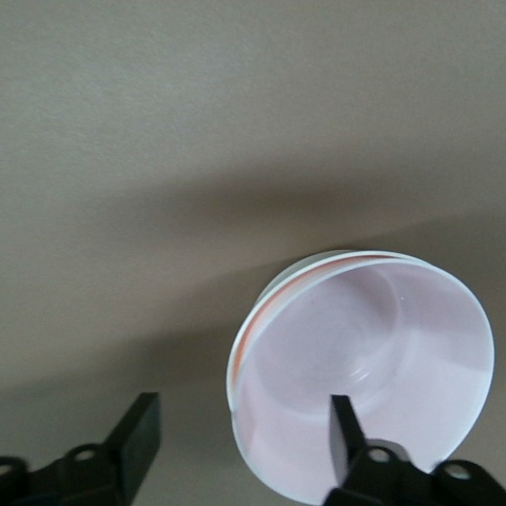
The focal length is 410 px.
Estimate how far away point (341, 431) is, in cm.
12.9
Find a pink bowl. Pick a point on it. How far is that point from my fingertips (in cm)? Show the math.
Where the fingertips would meet: pixel (244, 412), depth ≈ 16.4 cm
Pink bowl: pixel (371, 348), depth ≈ 22.1 cm
Forward = object depth − fingertip depth = 22.1 − 16.4 = 5.7 cm
Right of the fingertips ≈ 6.5 cm
Down from the fingertips ≈ -1.3 cm
Distance = √(forward² + right² + down²) = √(5.7² + 6.5² + (-1.3)²) = 8.7 cm
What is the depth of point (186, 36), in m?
0.174
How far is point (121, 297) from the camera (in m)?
0.204
